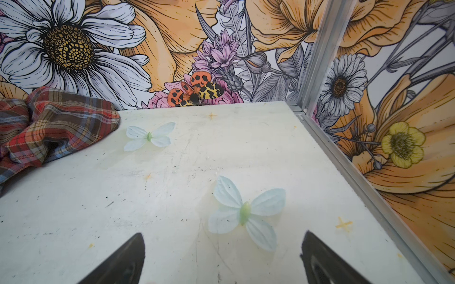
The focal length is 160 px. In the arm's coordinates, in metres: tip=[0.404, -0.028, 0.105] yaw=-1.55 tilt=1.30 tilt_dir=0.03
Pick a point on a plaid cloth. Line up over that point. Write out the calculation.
Plaid cloth: at (51, 124)
Where the gripper would land: (223, 281)
Gap right in the picture: about -0.277 m
Gap up in the picture: about 0.185 m
Picture right, in the arm's axes = (cos(yaw), sin(yaw)) = (cos(-1.55), sin(-1.55)) = (0.021, -1.000)
Picture up, in the arm's axes = (-sin(yaw), cos(yaw)) = (1.000, 0.021)
Move = gap right * picture right + gap up * picture up = -0.277 * (0.021, -1.000) + 0.185 * (1.000, 0.021) = (0.179, 0.281) m
Target = tip + move = (0.404, -0.028) + (0.179, 0.281) = (0.583, 0.253) m
Distance to move = sqrt(0.179^2 + 0.281^2) = 0.333 m
Lined up to begin with (within 0.02 m)? 0.333 >= 0.02, so no
